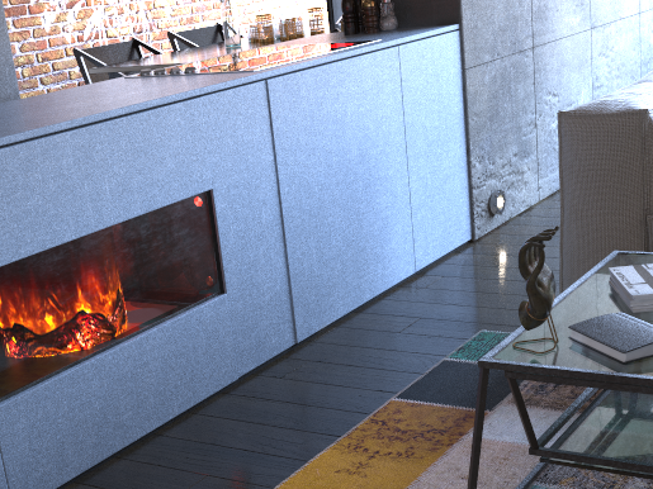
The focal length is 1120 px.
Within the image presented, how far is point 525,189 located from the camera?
4.91 m

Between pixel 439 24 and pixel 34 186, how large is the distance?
2.23 metres

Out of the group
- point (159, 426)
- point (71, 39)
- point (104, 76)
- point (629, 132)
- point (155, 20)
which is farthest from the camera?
point (155, 20)

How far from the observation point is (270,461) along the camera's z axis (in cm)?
267

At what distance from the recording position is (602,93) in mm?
5676

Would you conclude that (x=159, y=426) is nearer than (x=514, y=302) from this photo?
Yes

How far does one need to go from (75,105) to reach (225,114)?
1.37ft

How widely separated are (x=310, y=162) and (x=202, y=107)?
21.4 inches

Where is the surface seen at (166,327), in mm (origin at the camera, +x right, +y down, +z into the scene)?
(-419, 217, 2931)

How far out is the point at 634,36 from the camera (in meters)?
6.04

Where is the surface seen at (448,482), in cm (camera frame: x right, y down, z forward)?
(27, 52, 246)

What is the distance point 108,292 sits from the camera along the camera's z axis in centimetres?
277

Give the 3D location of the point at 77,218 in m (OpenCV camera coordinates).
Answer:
(-0.58, -0.06, 2.64)

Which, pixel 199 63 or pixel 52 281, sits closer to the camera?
pixel 52 281

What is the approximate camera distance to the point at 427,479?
2480 millimetres

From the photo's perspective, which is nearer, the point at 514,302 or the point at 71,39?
the point at 514,302

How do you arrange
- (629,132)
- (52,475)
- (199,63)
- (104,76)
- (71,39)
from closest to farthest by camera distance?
(52,475)
(629,132)
(199,63)
(104,76)
(71,39)

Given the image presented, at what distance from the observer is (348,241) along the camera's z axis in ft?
12.1

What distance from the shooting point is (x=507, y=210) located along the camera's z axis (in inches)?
187

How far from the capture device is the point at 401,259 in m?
4.01

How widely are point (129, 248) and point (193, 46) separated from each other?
3982 millimetres

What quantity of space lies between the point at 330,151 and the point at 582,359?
171 centimetres

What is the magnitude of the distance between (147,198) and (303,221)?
28.5 inches
